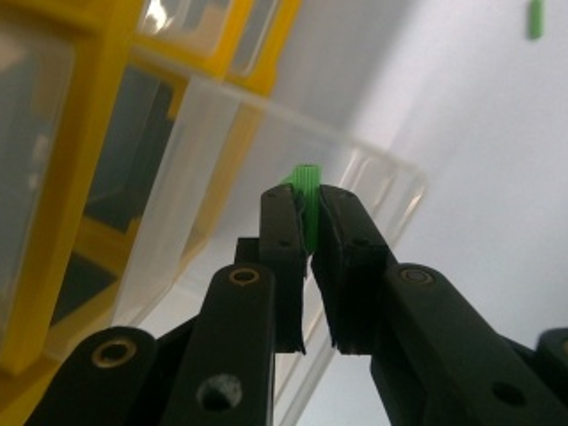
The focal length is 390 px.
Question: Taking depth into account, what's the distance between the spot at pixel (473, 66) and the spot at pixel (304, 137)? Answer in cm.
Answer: Roughly 13.3 cm.

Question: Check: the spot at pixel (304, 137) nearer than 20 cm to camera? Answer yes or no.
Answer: No.

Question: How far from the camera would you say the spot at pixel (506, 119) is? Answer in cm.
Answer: Roughly 29.1 cm.

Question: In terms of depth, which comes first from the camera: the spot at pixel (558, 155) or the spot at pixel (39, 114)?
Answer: The spot at pixel (39, 114).

